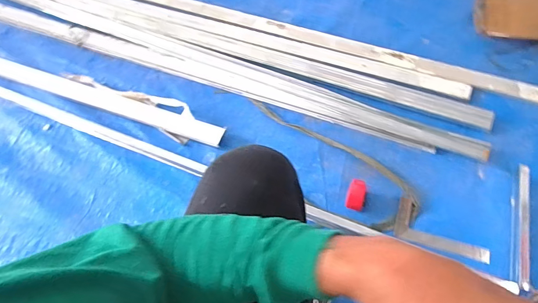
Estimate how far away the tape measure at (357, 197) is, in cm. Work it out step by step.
Edges: (360, 179), (353, 210)
True size ≈ 7.3 cm
Size in the image = √((360 − 353)² + (210 − 179)²) = 32 px
Focal length ≈ 360 px
Distance = focal length × true size ÷ size in the image = 360 × 7.3 ÷ 32 = 82.1 cm
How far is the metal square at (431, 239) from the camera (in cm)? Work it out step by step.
Edges: (398, 204), (489, 264)
True size ≈ 24.5 cm
Size in the image = √((489 − 398)² + (264 − 204)²) = 109 px
Distance = focal length × true size ÷ size in the image = 360 × 24.5 ÷ 109 = 80.9 cm
